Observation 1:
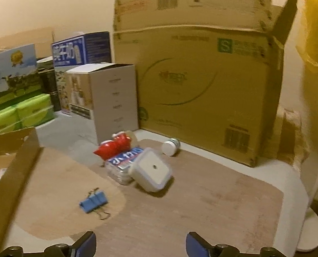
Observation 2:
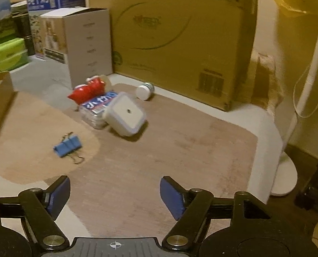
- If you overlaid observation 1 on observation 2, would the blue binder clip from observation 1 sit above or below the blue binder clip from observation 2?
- below
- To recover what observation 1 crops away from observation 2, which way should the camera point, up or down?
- down
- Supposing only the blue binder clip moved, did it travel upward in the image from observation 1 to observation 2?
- yes
